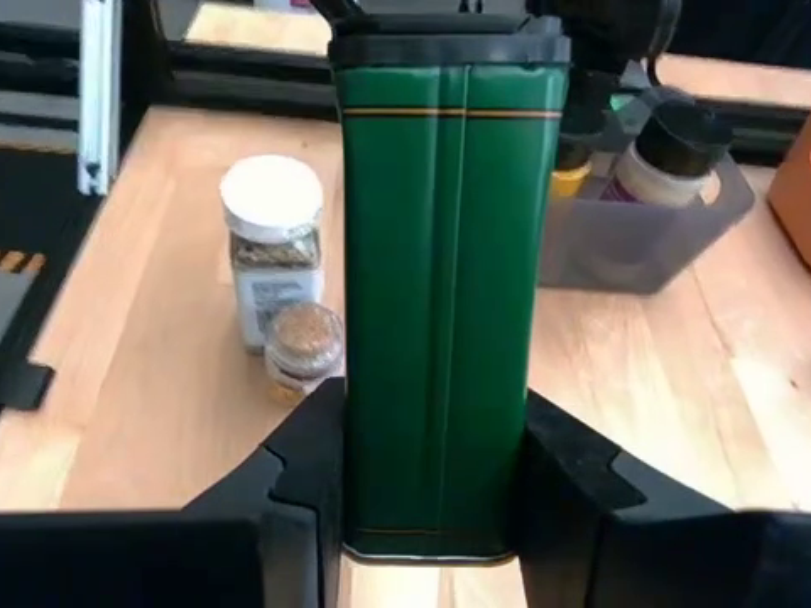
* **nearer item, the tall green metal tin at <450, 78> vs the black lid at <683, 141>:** tall green metal tin
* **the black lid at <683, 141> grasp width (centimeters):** 4.2
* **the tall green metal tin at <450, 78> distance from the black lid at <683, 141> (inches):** 11.1
